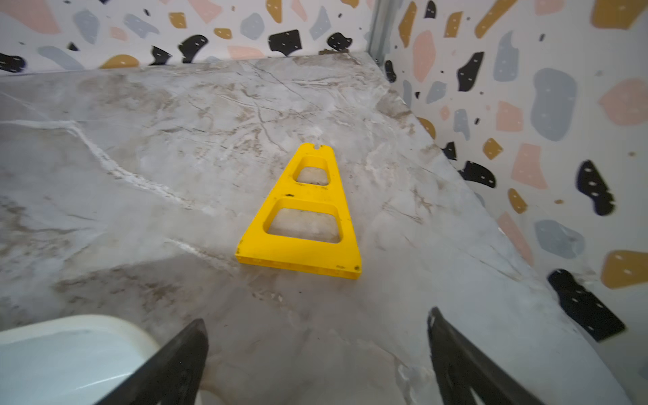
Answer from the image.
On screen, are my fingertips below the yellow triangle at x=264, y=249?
Yes.

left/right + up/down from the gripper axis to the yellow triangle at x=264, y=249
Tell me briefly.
You'd move 4.3 centimeters to the left and 2.0 centimeters down.

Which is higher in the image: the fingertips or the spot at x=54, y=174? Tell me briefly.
The spot at x=54, y=174 is higher in the image.

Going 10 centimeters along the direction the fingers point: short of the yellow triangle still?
no

